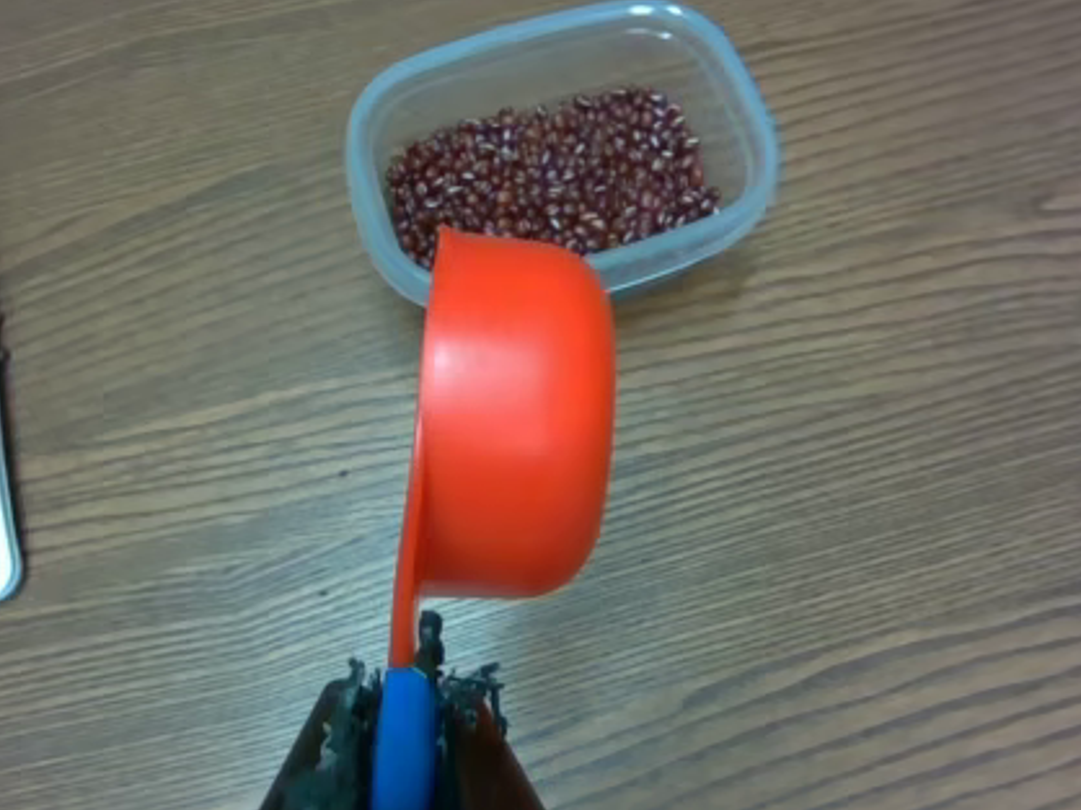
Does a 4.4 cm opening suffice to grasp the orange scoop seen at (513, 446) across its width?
Yes.
